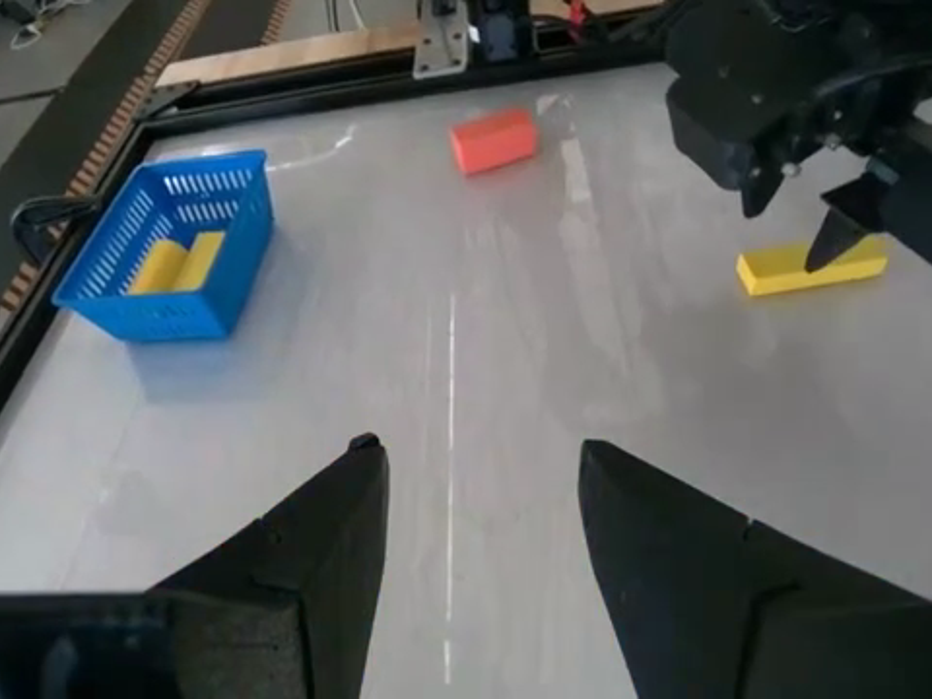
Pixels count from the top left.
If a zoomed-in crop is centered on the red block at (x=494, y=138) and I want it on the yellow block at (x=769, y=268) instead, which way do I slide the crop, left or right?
right
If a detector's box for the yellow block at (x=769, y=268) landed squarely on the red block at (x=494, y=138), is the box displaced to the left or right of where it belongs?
left
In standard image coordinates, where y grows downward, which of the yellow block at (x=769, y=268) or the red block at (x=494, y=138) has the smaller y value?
the red block
